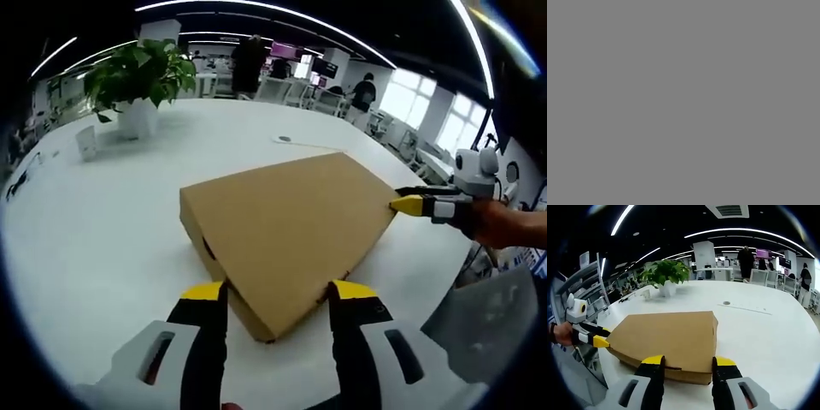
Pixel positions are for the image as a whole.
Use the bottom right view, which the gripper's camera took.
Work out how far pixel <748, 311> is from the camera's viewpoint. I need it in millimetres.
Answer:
The camera is 343 mm from pixel <748, 311>.
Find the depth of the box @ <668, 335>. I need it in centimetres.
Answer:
Somewhere near 15.0 cm.
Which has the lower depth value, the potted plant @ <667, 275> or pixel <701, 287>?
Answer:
I'd say the potted plant @ <667, 275>.
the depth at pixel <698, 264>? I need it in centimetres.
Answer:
Depth: 489.8 cm.
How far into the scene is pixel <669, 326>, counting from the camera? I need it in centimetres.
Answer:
Roughly 17.2 cm.
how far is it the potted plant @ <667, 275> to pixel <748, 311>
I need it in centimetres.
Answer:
My estimate is 53.1 cm.
